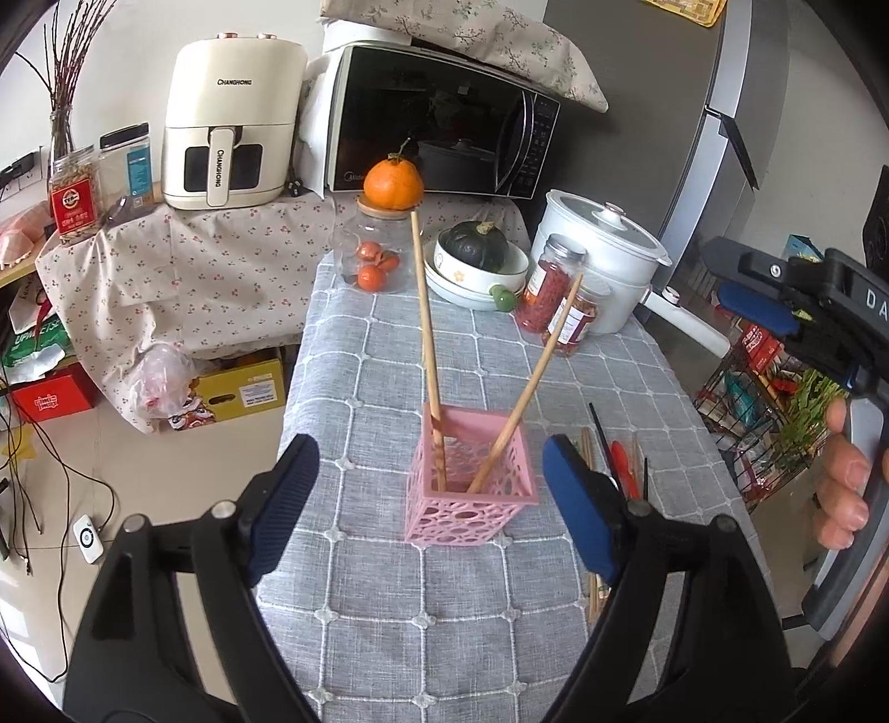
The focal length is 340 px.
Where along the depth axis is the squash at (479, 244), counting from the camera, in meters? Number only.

0.469

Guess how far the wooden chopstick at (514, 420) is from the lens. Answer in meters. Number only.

0.237

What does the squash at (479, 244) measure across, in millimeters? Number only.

100

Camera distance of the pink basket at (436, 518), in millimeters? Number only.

212

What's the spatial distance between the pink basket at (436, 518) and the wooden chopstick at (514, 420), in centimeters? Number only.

8.8

